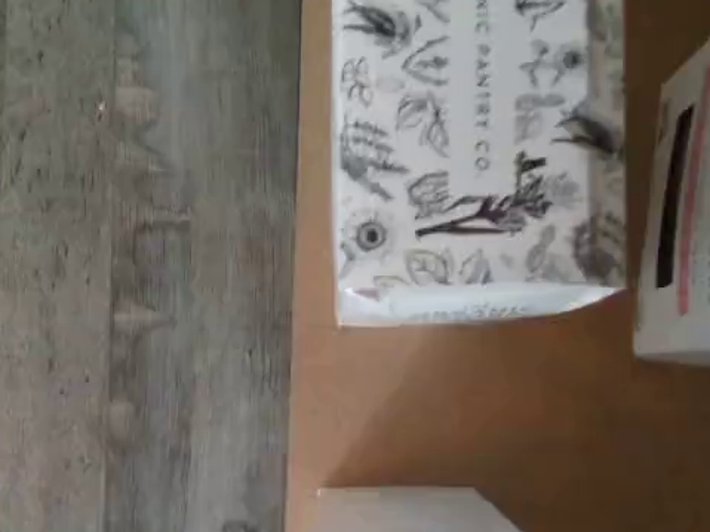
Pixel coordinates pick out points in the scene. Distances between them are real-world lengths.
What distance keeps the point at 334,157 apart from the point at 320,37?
0.656 feet

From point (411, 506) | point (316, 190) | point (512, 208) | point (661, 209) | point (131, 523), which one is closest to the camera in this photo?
point (512, 208)

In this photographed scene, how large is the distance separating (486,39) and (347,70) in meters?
0.031

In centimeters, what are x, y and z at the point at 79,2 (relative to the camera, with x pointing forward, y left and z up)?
(46.0, 13.8, 13.2)

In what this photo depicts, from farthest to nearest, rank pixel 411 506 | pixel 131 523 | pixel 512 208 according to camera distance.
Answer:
pixel 131 523 → pixel 411 506 → pixel 512 208

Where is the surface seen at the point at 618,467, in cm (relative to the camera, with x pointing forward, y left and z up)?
(36.8, -11.0, -8.4)

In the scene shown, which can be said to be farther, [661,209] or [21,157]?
[21,157]

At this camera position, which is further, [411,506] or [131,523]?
[131,523]

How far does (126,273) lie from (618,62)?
302mm

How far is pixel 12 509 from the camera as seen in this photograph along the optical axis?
0.430 metres

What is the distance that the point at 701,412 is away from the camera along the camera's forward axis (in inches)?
14.60

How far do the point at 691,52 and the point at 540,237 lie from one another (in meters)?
0.245

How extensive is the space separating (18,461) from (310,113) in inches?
8.64

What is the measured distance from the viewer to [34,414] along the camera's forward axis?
43.6cm

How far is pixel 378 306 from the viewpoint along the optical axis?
20.8cm

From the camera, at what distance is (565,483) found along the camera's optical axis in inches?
14.47

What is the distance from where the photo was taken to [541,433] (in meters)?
0.370

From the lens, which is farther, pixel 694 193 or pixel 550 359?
pixel 550 359

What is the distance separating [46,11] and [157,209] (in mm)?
114

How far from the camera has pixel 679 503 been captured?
1.202 ft

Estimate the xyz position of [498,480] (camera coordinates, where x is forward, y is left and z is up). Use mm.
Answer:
(368, -60, -89)

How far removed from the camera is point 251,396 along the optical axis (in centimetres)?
44.2

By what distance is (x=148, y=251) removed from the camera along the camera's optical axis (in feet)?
1.468
